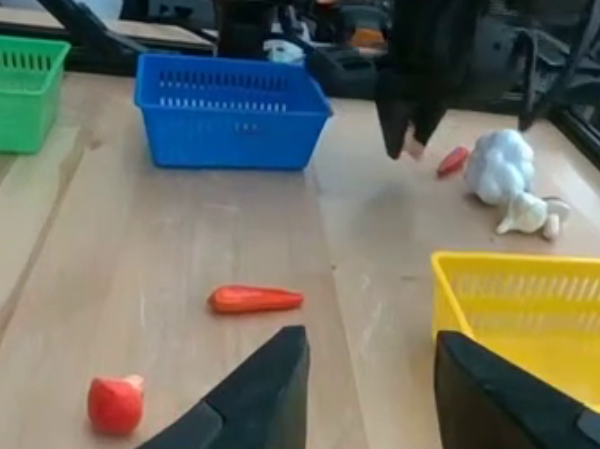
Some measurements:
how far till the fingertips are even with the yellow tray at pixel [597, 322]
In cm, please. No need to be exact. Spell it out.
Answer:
Twenty-three centimetres.
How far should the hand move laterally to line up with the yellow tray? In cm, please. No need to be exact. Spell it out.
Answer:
Right by sixteen centimetres.
